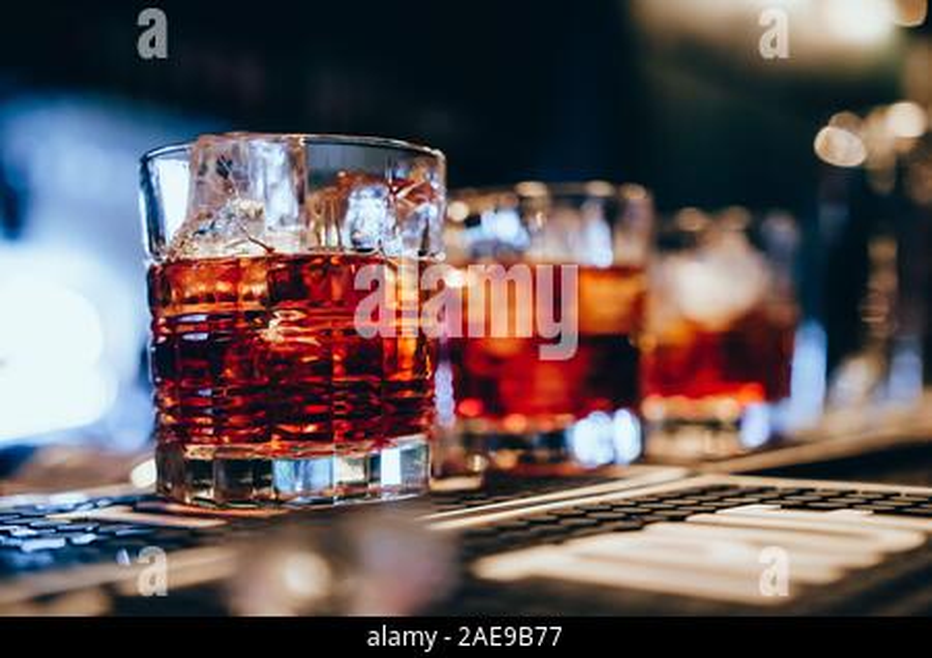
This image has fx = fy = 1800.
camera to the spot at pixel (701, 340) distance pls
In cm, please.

roughly 81.4 centimetres

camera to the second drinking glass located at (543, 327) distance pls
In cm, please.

roughly 64.7 centimetres

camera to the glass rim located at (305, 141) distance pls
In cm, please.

roughly 48.1 centimetres

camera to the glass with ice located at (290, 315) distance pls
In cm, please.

roughly 48.5 centimetres

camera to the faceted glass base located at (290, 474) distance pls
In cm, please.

roughly 47.5 centimetres

